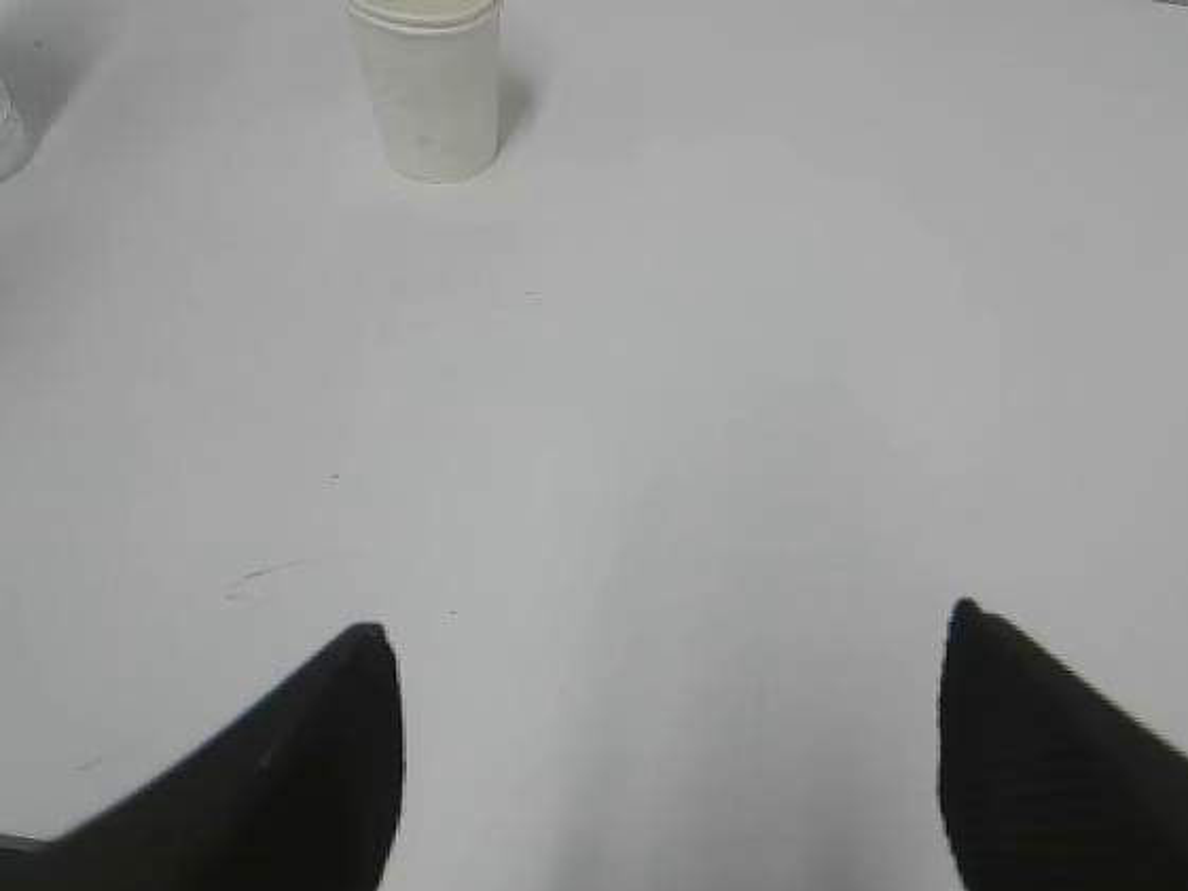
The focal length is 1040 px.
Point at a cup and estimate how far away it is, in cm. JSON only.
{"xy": [430, 81], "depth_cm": 44.9}
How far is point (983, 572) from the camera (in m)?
0.388
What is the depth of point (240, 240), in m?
0.459
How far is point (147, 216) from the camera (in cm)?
46.2
